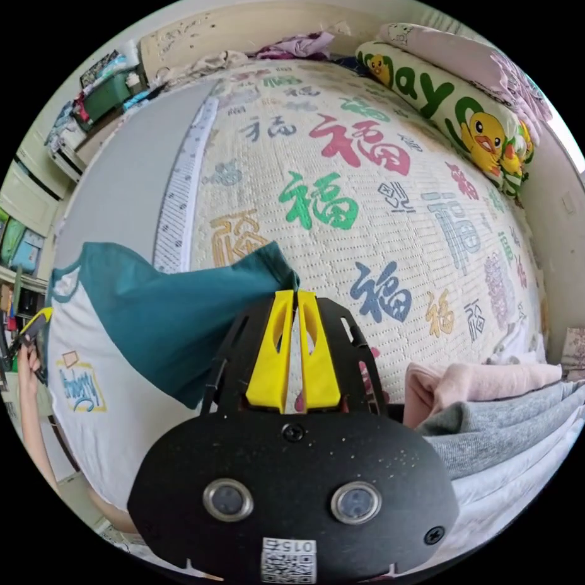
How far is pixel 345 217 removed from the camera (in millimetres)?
260

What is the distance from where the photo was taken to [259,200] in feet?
0.869

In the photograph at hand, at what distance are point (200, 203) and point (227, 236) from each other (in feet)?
0.311

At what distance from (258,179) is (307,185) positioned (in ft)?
0.288

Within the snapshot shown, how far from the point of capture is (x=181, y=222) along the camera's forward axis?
251 millimetres

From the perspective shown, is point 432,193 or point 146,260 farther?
point 432,193

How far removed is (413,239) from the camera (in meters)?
0.260

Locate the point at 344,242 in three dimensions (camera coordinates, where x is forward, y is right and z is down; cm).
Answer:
(25.1, 7.7, -7.4)

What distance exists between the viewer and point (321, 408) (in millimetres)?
57

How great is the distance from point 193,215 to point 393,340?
1.223ft

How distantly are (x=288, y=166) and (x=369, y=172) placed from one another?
0.159m

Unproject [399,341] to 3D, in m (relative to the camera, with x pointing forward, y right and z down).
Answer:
(0.226, 0.156, 0.071)

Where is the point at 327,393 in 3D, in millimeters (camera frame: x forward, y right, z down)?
(60, 13, 38)

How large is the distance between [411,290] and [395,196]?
7.15 inches

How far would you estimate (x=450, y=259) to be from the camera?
257 mm

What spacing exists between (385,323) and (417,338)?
6.5 cm

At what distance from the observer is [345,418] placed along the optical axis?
4.7 centimetres

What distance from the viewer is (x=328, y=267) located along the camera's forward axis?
24.3 centimetres

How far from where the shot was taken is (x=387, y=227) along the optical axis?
10.27 inches
